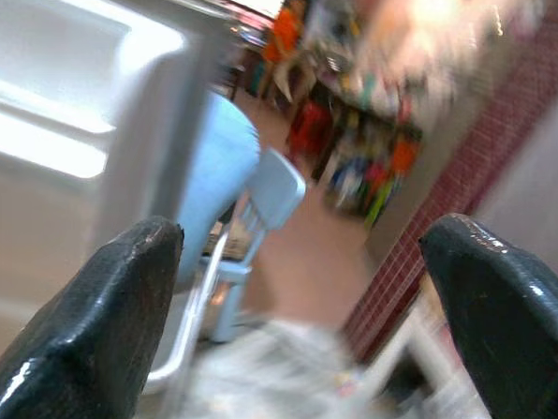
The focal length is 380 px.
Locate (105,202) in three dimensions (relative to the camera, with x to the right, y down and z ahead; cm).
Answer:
(-16.3, -0.6, 35.2)

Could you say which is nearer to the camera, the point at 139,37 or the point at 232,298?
the point at 139,37

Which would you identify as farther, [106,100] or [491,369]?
[106,100]

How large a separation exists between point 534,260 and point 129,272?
0.254ft

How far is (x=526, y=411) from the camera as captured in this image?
6.6cm

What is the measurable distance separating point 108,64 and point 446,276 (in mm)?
350

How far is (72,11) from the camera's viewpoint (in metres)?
0.324

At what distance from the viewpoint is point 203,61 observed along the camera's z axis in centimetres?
33.8

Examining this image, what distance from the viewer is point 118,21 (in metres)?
0.326

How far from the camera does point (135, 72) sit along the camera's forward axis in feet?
1.117

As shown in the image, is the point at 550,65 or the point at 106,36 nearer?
the point at 106,36

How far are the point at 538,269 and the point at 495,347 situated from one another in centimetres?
1.7

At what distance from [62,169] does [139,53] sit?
12.3 cm

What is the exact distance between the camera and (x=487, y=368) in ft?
0.250

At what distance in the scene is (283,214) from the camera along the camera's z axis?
1.125 meters

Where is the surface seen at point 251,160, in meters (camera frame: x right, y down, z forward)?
(-0.060, -0.104, 0.815)

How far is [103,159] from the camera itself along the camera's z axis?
1.083 ft
